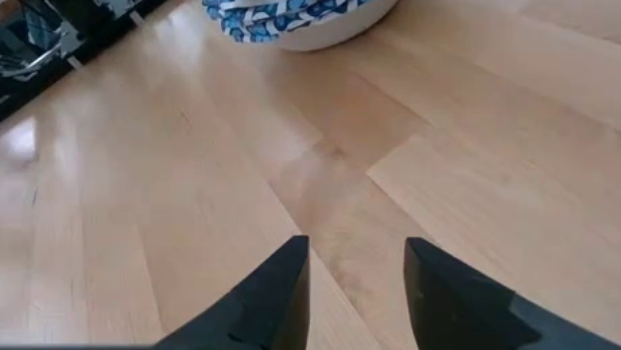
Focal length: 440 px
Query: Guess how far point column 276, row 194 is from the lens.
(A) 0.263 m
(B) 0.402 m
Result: A
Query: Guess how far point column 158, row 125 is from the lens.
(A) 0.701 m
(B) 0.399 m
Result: B
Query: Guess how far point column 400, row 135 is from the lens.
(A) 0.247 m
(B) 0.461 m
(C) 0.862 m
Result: A
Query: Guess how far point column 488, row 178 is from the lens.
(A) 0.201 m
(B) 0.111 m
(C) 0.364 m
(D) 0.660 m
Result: A
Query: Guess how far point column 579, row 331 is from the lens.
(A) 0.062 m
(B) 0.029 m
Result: A
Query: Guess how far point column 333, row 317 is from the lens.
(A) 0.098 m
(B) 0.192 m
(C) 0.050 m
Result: B
